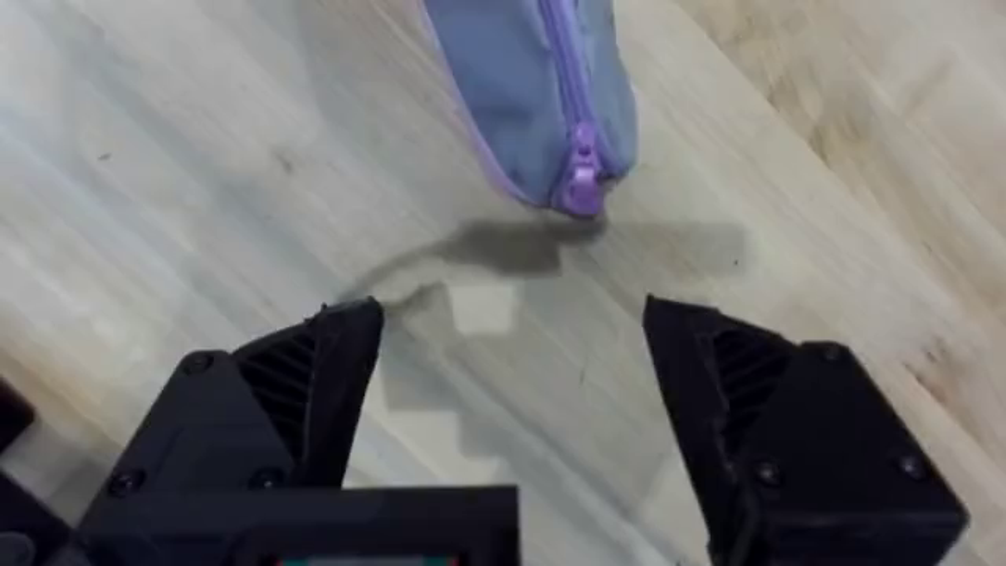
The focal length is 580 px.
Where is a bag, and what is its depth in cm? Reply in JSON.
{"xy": [528, 49], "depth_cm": 23.5}
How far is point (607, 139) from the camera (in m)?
0.231
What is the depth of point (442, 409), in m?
0.331
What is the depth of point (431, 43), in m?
0.310
